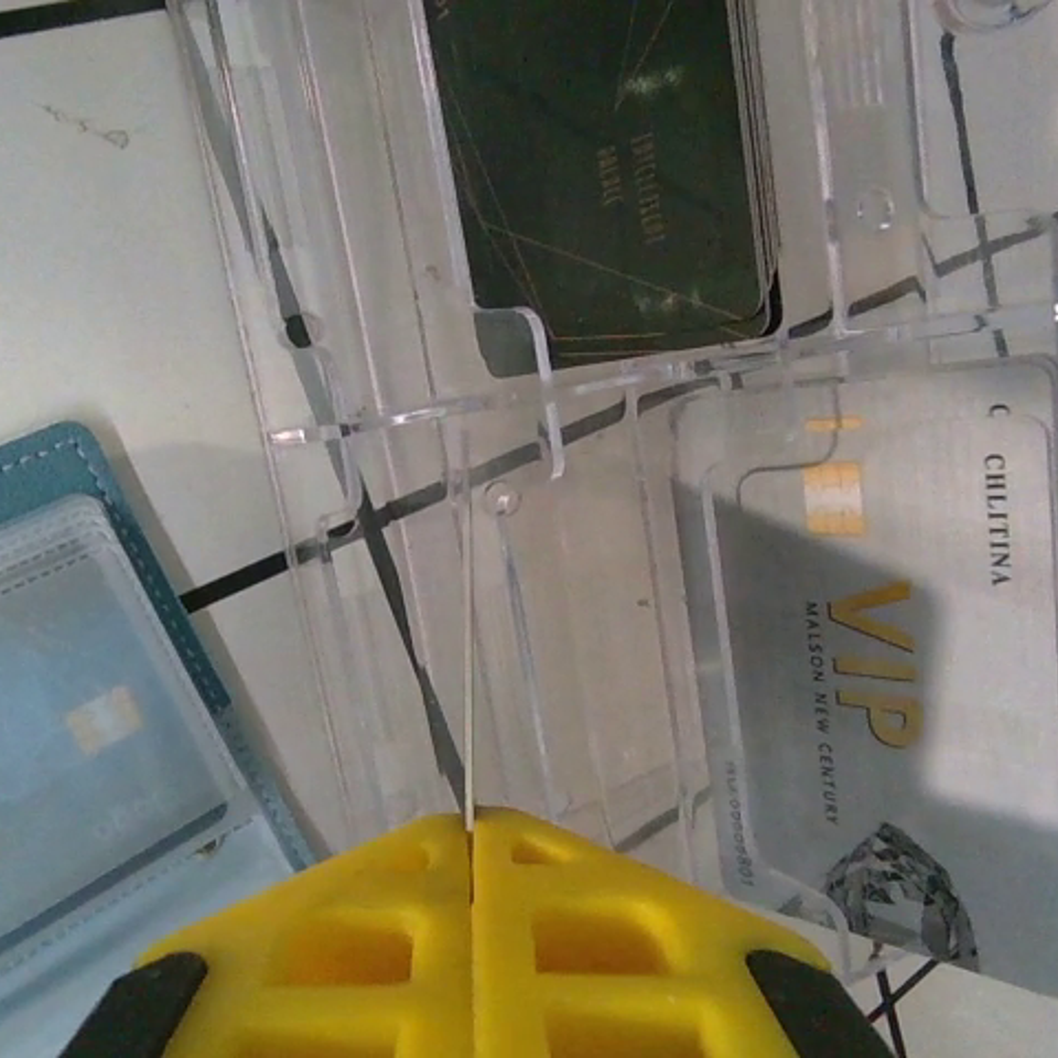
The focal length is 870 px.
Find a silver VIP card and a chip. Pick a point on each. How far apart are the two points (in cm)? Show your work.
Silver VIP card: at (900, 684), depth ≈ 12.8 cm
Chip: at (113, 715), depth ≈ 14.6 cm
Difference across the image ≈ 12.4 cm
Depth difference = 14.6 − 12.8 = 1.8 cm
Total distance = √(difference across the image² + depth difference²) = √(12.4² + 1.8²) = 12.5 cm
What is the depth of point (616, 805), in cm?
20.6
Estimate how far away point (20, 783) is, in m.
0.14
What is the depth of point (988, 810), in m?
0.12
